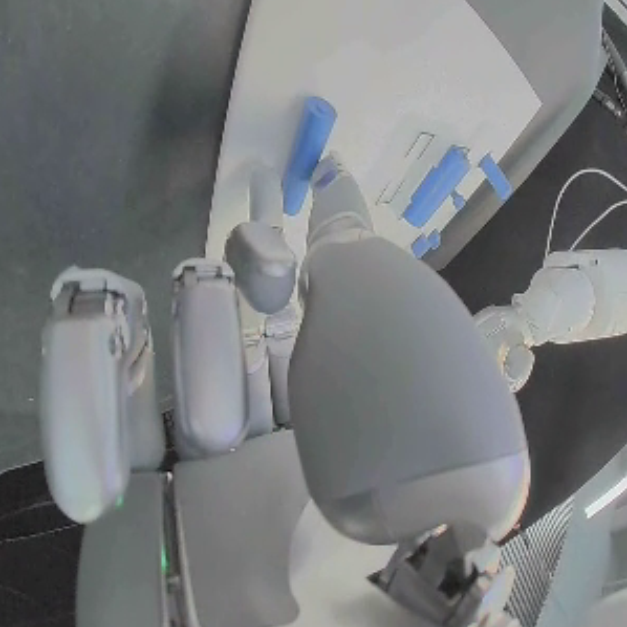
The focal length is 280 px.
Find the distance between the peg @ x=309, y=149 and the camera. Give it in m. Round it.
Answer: Approx. 0.12 metres.
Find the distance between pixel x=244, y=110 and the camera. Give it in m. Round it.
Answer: Approx. 0.10 metres.
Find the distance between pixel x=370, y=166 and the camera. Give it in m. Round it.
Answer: Approx. 0.17 metres.
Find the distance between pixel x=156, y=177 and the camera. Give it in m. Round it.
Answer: Approx. 0.10 metres.
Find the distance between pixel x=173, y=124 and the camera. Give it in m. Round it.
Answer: Approx. 0.09 metres.
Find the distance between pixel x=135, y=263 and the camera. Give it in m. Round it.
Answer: Approx. 0.13 metres.
